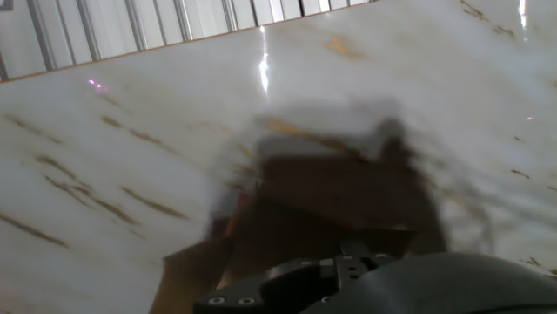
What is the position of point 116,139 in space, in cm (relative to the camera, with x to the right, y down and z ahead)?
(-16.7, -1.9, 39.2)

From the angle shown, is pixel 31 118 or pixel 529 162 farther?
pixel 529 162

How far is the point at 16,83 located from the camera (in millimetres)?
380

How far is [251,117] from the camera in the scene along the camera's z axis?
39.5cm

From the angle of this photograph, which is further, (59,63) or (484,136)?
(484,136)

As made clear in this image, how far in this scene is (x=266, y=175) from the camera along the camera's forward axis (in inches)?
15.91

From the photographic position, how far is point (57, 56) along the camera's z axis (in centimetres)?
37.9

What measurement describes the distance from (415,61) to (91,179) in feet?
1.130

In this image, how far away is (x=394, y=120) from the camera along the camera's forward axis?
40.1cm

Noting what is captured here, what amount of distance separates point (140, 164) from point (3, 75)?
15.3 cm

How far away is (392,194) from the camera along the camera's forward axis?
0.412m

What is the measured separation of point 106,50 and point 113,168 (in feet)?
0.378

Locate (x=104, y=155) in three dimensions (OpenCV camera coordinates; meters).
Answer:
(-0.179, -0.003, 0.394)

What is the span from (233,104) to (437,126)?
208 mm

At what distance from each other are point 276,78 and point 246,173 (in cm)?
10.0

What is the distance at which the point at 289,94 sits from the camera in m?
0.393

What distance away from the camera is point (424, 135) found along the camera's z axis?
40.5 cm

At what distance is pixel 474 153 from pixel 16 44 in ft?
1.526

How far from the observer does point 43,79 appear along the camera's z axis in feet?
1.250

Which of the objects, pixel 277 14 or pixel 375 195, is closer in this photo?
pixel 277 14

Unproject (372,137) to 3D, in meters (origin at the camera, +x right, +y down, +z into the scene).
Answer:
(0.090, -0.022, 0.403)
